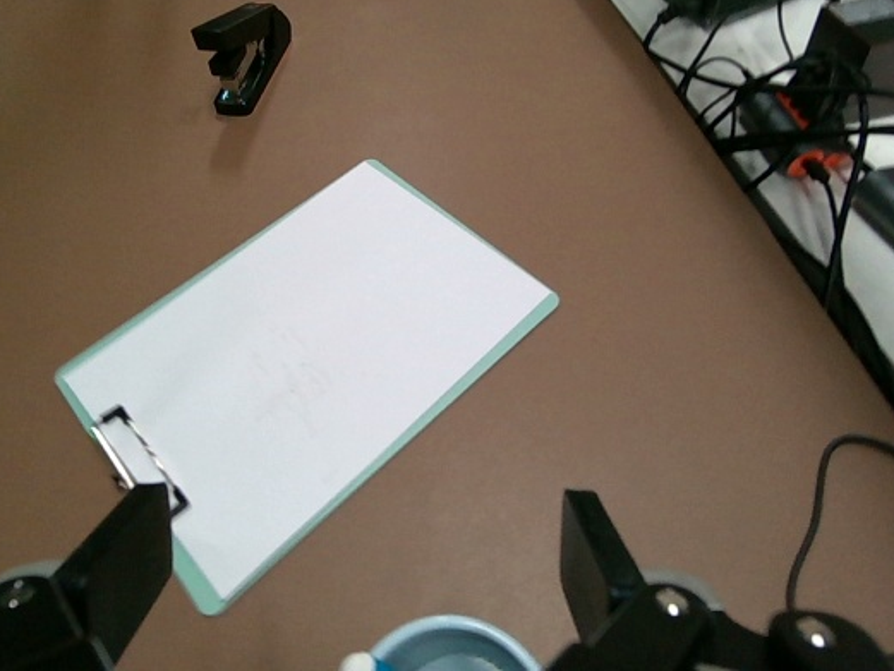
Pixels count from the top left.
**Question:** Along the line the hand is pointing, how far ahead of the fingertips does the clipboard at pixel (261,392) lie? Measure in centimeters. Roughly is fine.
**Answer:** Around 29 cm

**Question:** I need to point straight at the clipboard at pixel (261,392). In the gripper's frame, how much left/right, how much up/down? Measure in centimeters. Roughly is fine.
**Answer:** 9 cm left, 6 cm down

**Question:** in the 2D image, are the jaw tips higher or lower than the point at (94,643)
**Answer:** Higher

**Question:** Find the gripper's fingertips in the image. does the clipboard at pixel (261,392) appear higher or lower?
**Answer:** Higher

